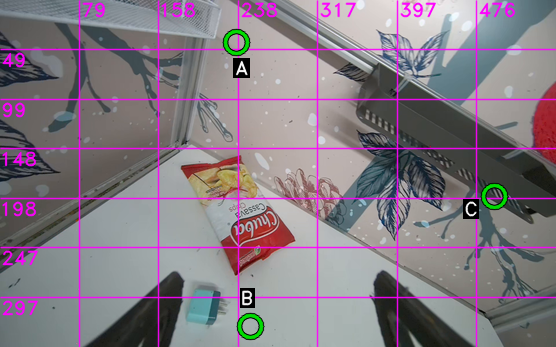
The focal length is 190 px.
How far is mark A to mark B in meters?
0.587 metres.
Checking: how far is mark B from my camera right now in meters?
0.345 metres.
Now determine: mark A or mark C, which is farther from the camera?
Mark A.
